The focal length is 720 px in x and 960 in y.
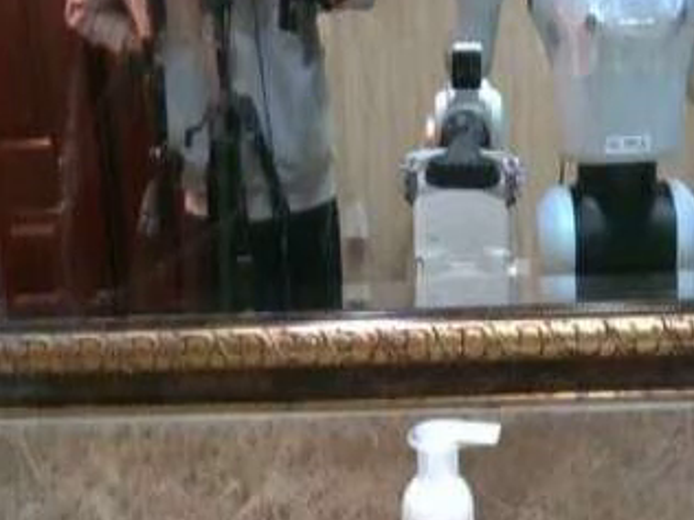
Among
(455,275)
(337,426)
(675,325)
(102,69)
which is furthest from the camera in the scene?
(102,69)

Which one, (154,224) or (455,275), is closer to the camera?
(455,275)

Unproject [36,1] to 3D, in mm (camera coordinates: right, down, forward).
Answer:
(-714, -448, 1762)

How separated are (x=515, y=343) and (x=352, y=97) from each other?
2355 mm

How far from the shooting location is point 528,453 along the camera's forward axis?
476mm

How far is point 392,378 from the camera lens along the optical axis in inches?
19.04

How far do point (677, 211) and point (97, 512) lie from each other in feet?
2.725

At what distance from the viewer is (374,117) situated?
2756 mm

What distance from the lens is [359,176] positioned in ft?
9.134

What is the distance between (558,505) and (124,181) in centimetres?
150.0

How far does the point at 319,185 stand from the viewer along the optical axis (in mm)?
1507

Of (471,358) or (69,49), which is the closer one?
(471,358)

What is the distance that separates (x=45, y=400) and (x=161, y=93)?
104.2 cm

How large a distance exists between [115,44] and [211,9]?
0.325 metres

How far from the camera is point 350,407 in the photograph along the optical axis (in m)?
0.495

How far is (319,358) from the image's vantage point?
0.485m

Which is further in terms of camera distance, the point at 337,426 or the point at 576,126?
the point at 576,126

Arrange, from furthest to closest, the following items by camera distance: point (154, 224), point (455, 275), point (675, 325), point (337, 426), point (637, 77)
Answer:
point (154, 224) > point (637, 77) > point (455, 275) > point (337, 426) > point (675, 325)

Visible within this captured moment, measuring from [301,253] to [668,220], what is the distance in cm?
77.2

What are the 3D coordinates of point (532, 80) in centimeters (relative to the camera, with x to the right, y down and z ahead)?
(67.2, -48.6, 251.8)

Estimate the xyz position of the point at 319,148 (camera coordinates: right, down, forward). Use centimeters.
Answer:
(-5.1, -17.3, 149.5)

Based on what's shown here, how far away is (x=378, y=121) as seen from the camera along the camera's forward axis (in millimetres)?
2754

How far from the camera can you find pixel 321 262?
153.5 centimetres
